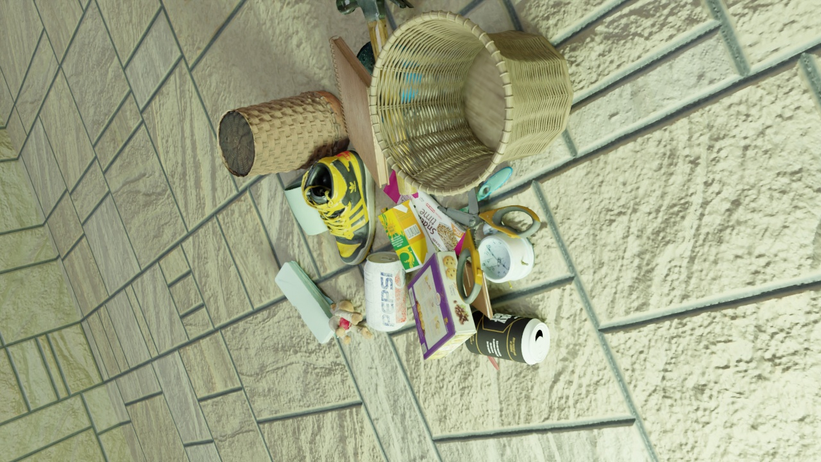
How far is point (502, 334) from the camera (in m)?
0.92
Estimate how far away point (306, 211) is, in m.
1.17
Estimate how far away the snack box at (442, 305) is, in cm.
99.5
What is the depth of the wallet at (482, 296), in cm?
97.1
